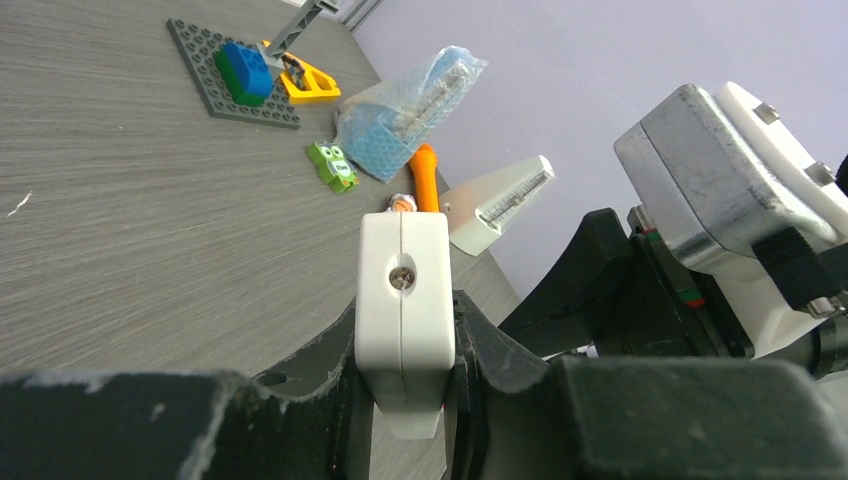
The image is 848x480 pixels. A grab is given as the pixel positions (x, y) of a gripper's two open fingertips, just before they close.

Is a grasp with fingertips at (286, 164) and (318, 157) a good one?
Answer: No

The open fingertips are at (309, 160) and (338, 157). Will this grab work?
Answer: Yes

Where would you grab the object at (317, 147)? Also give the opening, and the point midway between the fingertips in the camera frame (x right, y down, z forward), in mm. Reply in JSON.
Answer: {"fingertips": [[323, 190], [361, 188]], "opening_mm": 80, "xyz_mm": [-107, -68, 573]}

